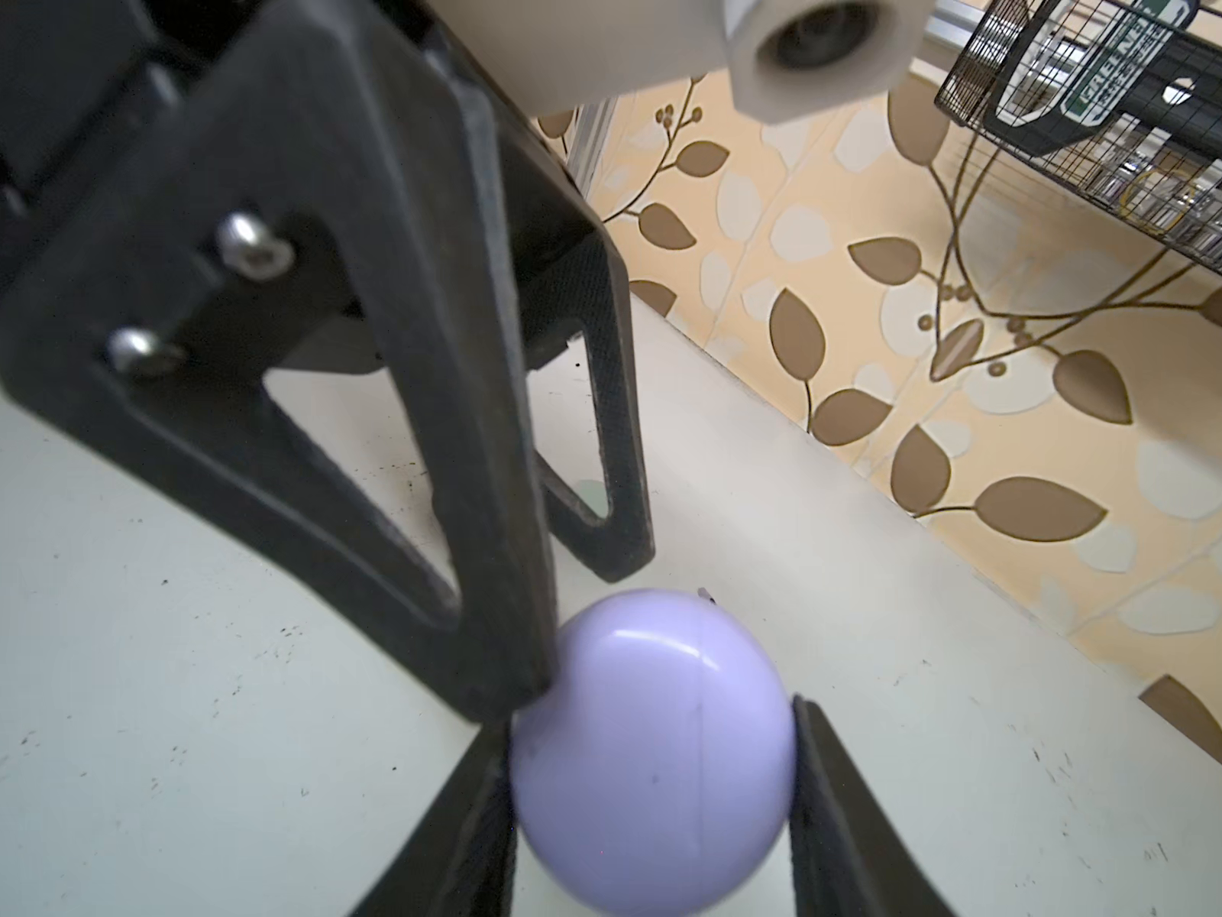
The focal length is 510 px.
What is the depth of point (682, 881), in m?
0.08
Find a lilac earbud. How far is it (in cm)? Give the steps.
Position in the image: (657, 743)
Edge pixels: (511, 752), (795, 752)
Size in the image = 795 − 511 = 284 px
Physical size ≈ 4.5 cm
Depth = focal length × physical size ÷ size in the image = 510 × 4.5 ÷ 284 = 8.1 cm
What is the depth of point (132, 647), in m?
0.21
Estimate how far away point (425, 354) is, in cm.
6.2
